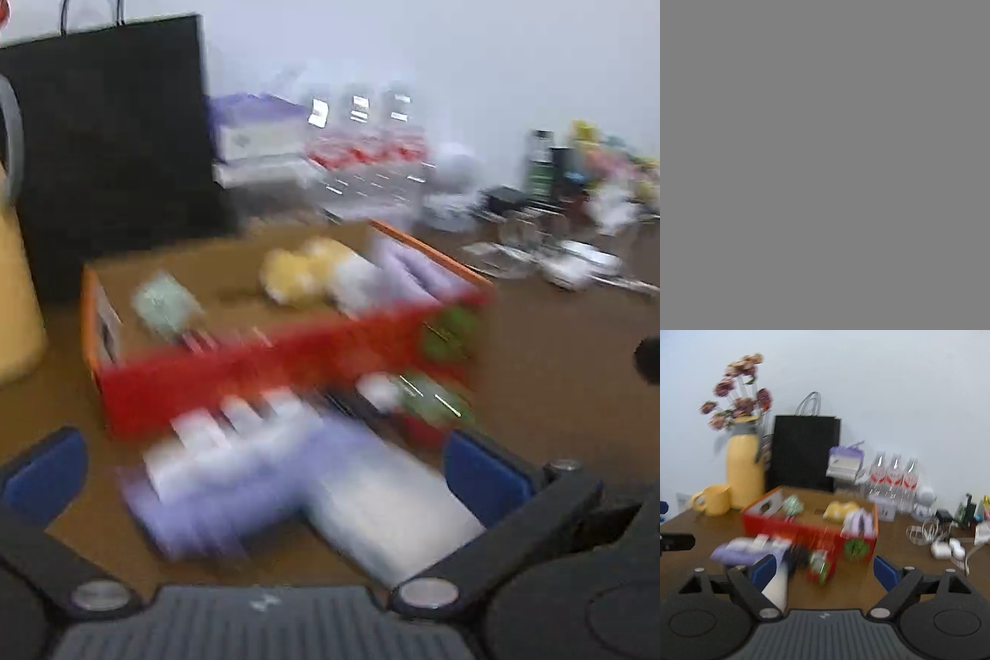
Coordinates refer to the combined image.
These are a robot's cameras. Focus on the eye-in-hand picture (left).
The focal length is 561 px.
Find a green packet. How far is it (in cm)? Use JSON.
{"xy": [162, 305], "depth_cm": 55.1}
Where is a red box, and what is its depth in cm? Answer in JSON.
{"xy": [221, 376], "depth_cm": 40.5}
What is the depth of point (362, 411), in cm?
42.1
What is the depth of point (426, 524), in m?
0.270
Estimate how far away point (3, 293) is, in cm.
49.0
